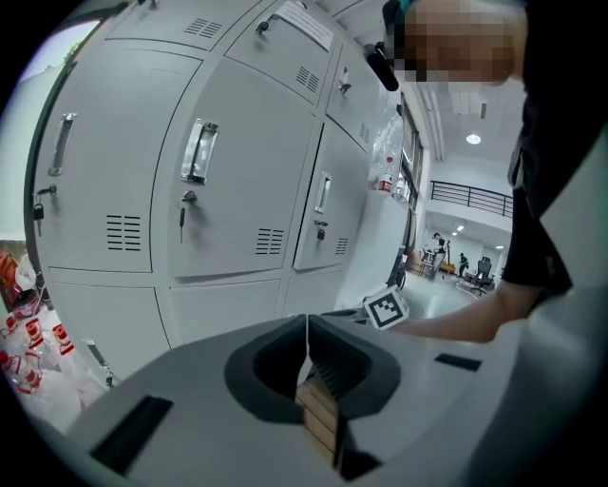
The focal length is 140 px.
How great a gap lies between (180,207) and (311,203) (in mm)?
286

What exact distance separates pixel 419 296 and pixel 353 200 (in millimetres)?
2638

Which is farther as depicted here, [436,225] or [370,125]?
[436,225]

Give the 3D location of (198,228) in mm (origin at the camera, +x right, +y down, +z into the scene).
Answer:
(-188, -28, 220)

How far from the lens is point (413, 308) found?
169.1 cm

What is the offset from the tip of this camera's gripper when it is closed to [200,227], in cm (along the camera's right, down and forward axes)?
(-19.2, -8.3, 11.2)

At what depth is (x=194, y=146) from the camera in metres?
0.175

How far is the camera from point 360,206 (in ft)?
1.773

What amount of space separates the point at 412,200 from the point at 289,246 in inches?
195.17

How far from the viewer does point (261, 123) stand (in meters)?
0.235

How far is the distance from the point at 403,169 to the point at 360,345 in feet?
13.534

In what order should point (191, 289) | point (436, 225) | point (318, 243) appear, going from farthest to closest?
point (436, 225), point (318, 243), point (191, 289)

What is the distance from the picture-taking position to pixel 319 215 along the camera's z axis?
39.2 cm

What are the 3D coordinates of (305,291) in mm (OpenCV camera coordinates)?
(4, 158, 467)

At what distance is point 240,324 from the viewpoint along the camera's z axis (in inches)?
13.18

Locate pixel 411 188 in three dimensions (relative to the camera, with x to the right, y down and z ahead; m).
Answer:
(3.174, -1.652, 3.501)

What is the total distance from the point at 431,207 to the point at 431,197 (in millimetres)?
377

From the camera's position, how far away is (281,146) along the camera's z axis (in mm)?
279

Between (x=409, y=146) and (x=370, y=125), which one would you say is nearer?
(x=370, y=125)

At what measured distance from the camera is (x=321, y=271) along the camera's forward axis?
0.491 m

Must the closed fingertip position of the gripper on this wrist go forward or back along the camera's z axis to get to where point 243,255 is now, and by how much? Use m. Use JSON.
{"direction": "forward", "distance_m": 0.185}

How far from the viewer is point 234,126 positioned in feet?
0.677

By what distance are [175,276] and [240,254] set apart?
0.446ft

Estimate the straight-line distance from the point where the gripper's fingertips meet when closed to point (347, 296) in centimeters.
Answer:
56.9

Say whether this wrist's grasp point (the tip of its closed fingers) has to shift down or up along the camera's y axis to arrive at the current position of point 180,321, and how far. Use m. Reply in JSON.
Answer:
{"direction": "down", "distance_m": 0.114}

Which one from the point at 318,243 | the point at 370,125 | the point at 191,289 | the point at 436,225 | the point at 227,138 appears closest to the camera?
the point at 227,138

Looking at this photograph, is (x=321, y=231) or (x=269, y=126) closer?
(x=269, y=126)
